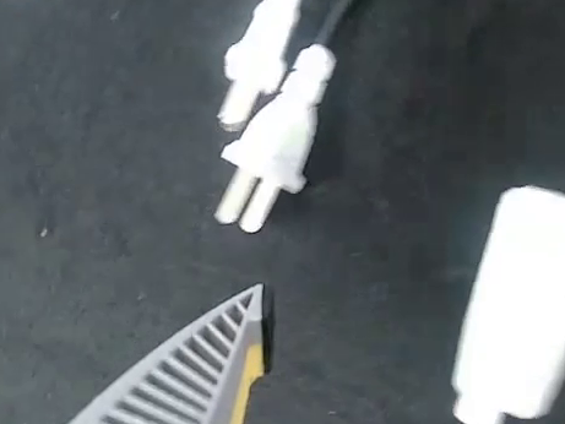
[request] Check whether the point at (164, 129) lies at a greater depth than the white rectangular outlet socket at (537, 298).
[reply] yes
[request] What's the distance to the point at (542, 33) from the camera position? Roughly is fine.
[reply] approximately 15 cm
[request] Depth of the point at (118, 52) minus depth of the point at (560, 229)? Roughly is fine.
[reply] approximately 7 cm
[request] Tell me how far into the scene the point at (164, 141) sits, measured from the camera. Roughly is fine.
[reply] approximately 19 cm
